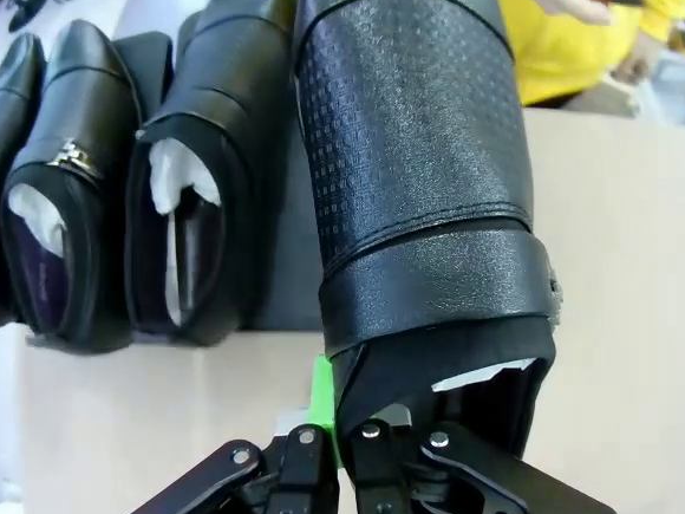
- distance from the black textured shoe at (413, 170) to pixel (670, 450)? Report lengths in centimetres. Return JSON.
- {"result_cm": 39.4}
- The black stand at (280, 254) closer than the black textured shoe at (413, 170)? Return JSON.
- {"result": false}
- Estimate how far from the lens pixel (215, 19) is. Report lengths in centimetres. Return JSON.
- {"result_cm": 25.7}
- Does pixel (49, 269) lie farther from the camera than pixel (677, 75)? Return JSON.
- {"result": false}
